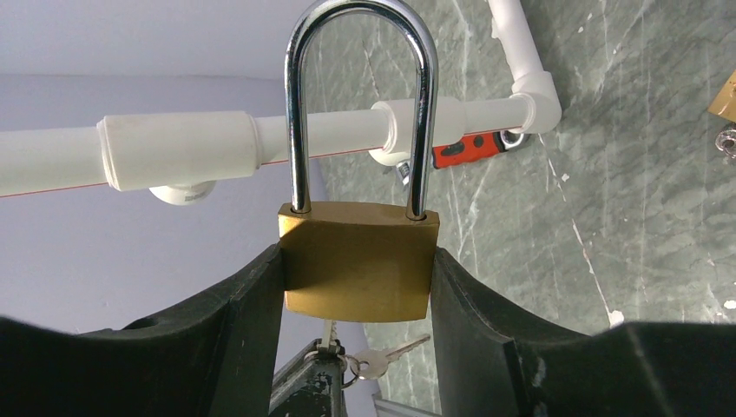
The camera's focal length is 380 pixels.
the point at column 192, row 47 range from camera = 27.2 in
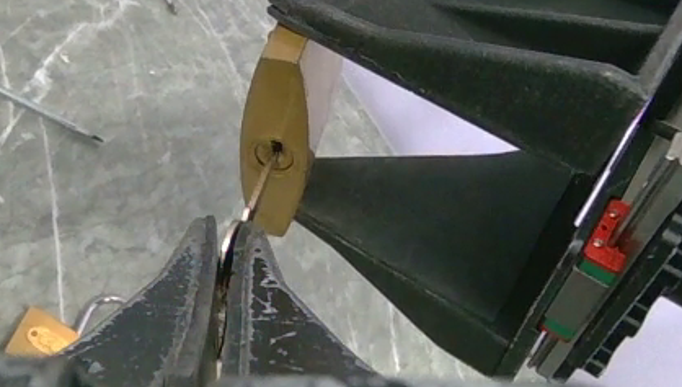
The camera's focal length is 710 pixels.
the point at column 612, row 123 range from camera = 5.1 in
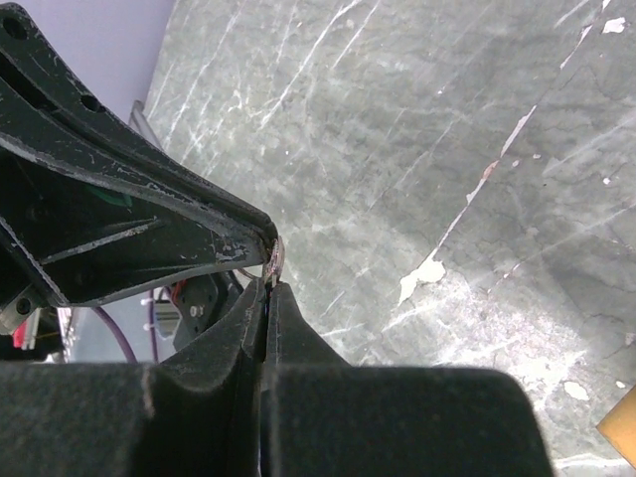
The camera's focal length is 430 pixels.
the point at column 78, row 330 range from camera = 31.5 in
